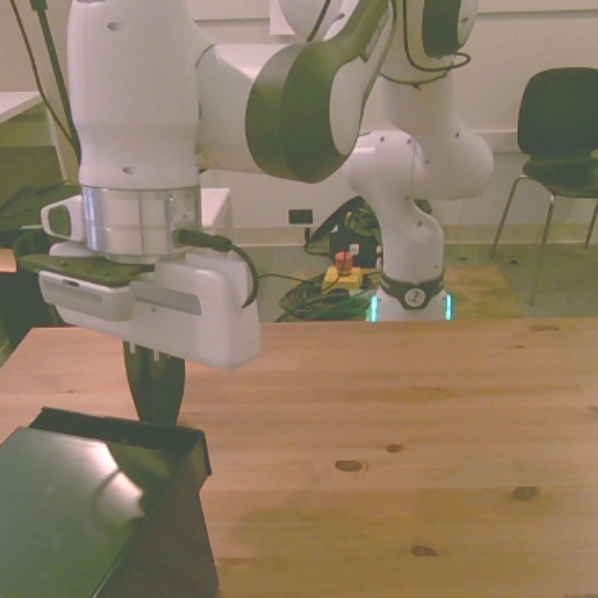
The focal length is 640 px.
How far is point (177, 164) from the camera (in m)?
0.447
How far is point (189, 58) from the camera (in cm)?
43.3
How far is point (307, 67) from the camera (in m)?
0.442
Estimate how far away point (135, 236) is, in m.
0.448
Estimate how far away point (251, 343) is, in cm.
47.1
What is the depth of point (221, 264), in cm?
45.1
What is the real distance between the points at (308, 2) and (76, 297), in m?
0.347
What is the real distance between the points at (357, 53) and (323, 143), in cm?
8.9
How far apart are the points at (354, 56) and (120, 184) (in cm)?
20.0
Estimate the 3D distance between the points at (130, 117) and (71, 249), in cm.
12.9
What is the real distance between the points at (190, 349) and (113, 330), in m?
0.084
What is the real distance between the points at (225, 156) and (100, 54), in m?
0.116
